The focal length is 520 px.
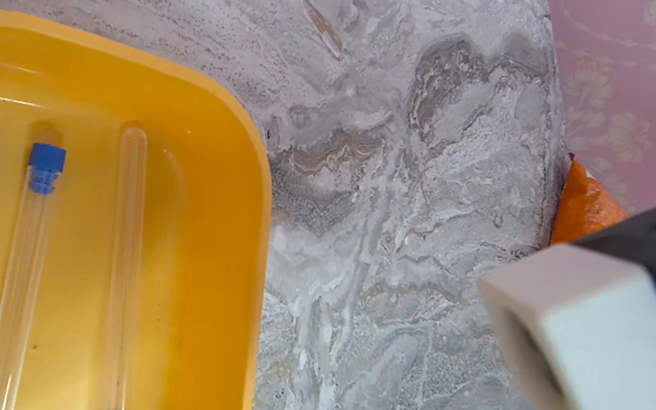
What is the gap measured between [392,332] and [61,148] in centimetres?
27.0

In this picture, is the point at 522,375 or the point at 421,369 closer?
the point at 522,375

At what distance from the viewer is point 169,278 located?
0.887 ft

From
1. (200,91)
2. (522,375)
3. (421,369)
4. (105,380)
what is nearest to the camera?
(522,375)

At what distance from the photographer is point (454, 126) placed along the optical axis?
0.466 meters

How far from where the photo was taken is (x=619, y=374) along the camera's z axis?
0.344ft

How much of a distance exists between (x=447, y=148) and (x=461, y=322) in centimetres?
13.4

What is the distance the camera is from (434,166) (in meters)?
0.446

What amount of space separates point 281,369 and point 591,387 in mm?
249

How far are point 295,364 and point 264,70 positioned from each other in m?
0.176

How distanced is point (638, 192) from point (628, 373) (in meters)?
0.614

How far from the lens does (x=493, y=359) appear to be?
50.1 cm

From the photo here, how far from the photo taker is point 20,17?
6.45 inches

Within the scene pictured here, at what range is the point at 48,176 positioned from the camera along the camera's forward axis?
217mm

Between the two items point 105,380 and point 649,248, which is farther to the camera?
point 105,380

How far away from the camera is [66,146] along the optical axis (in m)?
0.232

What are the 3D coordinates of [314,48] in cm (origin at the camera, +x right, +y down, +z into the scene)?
(-1.2, -9.9, 35.6)

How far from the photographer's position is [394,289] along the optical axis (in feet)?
1.344

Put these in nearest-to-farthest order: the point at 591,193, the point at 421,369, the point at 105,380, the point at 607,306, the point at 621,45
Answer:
the point at 607,306, the point at 105,380, the point at 421,369, the point at 591,193, the point at 621,45

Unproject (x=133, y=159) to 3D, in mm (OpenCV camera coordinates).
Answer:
(-101, -22, 253)

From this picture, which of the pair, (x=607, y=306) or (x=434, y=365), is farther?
(x=434, y=365)

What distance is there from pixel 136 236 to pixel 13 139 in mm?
75

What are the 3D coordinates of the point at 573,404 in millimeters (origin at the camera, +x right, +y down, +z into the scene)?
(41, 33, 106)
